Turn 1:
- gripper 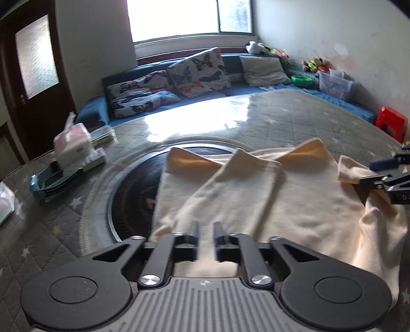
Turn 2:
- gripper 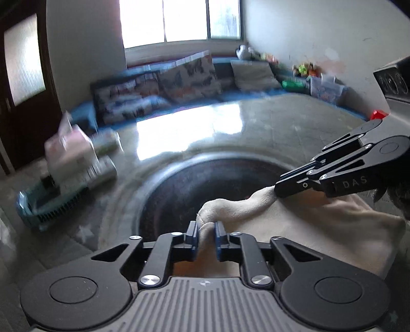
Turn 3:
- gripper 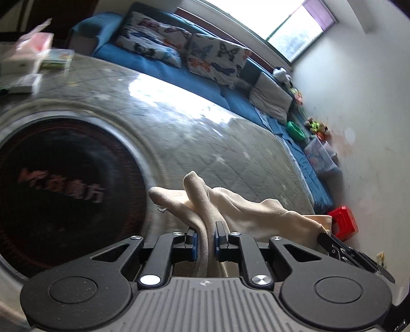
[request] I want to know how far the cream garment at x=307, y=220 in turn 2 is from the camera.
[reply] 7.0 in
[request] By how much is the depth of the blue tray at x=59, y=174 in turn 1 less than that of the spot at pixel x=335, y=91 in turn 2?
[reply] 48.5 in
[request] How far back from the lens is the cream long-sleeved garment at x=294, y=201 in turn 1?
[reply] 8.9 in
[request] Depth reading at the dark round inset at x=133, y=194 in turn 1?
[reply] 10.7 in
